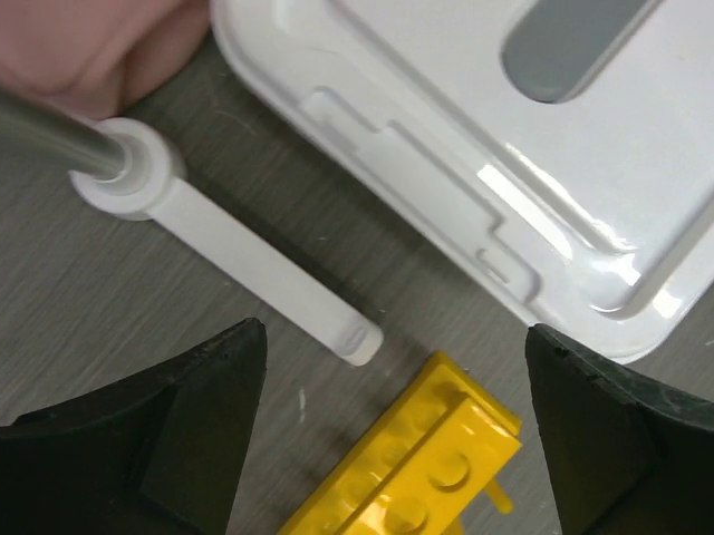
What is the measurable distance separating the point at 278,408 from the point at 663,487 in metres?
0.28

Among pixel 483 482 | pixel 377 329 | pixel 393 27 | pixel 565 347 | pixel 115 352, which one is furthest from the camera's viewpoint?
pixel 115 352

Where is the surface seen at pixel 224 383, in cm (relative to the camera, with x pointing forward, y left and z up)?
(11.7, 3.1, -2.8)

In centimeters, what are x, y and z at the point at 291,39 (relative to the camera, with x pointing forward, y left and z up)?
(16.2, 2.1, 7.6)

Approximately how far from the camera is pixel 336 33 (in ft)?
0.54

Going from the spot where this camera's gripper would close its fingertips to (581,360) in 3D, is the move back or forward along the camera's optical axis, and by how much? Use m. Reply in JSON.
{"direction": "back", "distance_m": 0.045}

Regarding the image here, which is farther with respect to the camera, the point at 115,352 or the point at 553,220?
the point at 115,352

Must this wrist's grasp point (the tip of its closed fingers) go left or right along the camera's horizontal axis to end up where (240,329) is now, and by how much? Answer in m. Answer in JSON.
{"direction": "left", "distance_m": 0.043}

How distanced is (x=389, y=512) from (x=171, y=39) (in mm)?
273

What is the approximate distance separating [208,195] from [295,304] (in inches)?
3.62

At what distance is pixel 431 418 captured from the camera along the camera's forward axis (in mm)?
306

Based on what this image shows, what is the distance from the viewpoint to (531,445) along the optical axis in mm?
329

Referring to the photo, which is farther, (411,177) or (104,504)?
(411,177)

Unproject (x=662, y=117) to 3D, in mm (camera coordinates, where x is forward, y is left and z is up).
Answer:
(168, -113, 56)

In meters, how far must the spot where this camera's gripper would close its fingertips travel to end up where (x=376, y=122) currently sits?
0.07

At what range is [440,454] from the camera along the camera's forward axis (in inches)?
9.29

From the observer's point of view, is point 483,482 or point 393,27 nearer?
point 393,27

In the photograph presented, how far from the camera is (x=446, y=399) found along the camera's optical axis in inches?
12.02

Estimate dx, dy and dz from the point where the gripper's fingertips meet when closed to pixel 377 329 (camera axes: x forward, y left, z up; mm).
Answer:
(154, -2, -20)

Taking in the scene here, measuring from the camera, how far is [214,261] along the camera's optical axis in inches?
11.84

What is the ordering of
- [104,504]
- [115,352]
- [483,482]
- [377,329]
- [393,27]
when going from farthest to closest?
1. [115,352]
2. [377,329]
3. [483,482]
4. [393,27]
5. [104,504]

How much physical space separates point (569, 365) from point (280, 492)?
0.28 m

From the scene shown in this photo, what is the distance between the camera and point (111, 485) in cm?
7.3

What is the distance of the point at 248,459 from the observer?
328 millimetres

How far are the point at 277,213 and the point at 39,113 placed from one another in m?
0.14

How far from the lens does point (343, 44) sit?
0.535 feet

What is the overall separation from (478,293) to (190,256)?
0.19m
